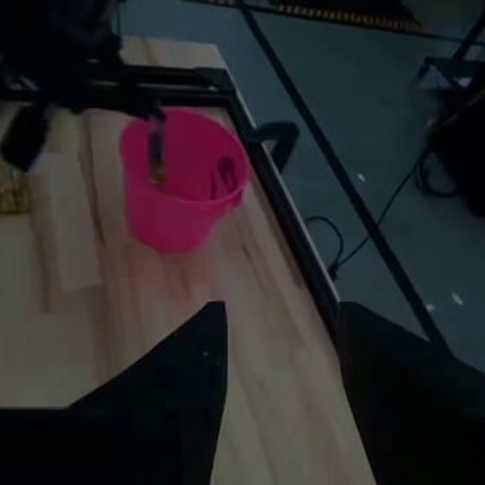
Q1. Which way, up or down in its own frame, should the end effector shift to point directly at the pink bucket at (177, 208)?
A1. Down.

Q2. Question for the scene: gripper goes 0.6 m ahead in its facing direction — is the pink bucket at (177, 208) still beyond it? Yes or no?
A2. No.

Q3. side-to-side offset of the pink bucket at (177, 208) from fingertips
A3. Left: 0.08 m.

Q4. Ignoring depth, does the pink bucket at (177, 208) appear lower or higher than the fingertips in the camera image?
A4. Higher.

